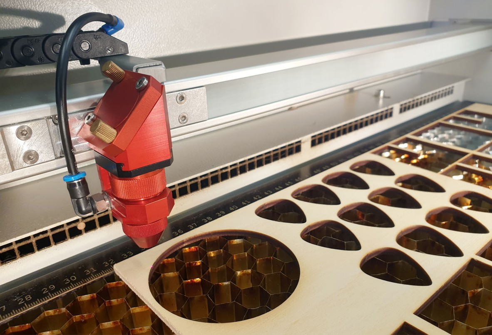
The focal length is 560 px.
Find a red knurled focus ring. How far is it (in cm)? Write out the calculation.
Position in the image: (138, 185)
Edge pixels: (111, 189), (165, 181)
Size in the image = √((165 - 111)² + (189 - 181)²) = 55 px
Actual size ≈ 2.3 cm
Distance = focal length · actual size / size in the image = 560 · 2.3 / 55 = 23.4 cm
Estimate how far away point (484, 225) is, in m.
0.327
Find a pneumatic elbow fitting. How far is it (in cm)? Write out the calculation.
Position in the image: (84, 197)
Edge pixels: (65, 175), (100, 212)
Size in the image = √((100 - 65)² + (212 - 175)²) = 51 px
Actual size ≈ 2.1 cm
Distance = focal length · actual size / size in the image = 560 · 2.1 / 51 = 23.1 cm
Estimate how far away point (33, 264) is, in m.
0.284
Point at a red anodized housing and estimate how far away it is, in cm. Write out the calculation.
Position in the image: (134, 155)
Edge pixels: (128, 70), (145, 246)
Size in the image = √((145 - 128)² + (246 - 70)²) = 177 px
Actual size ≈ 7.1 cm
Distance = focal length · actual size / size in the image = 560 · 7.1 / 177 = 22.5 cm
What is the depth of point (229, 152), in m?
0.340
